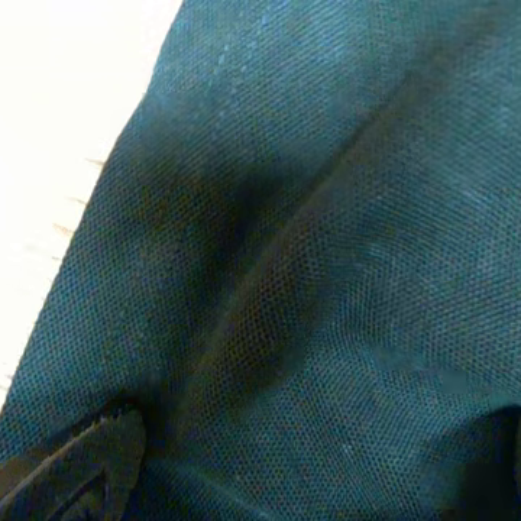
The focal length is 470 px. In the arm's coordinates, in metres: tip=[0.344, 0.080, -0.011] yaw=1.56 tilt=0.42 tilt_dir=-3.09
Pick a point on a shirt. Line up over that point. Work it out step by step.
Shirt: pixel (443, 217)
Spot straight below the gripper: (324, 427)
Error right in the image ≈ 0.022 m
Error up in the image ≈ 0.042 m
Image right, in the arm's axes = (cos(yaw), sin(yaw)) = (cos(1.56), sin(1.56)) = (0.011, 1.000)
Image up, in the arm's axes = (-sin(yaw), cos(yaw)) = (-1.000, 0.011)
Move = error right × image right + error up × image up = 0.022 × (0.011, 1.000) + 0.042 × (-1.000, 0.011) = (-0.042, 0.022) m
Target = tip + move = (0.344, 0.080) + (-0.042, 0.022) = (0.302, 0.102) m
Distance to move = √((-0.042)² + 0.022²) = 0.047 m
Already lined up (within 0.02 m)? 0.047 ≥ 0.02, so no
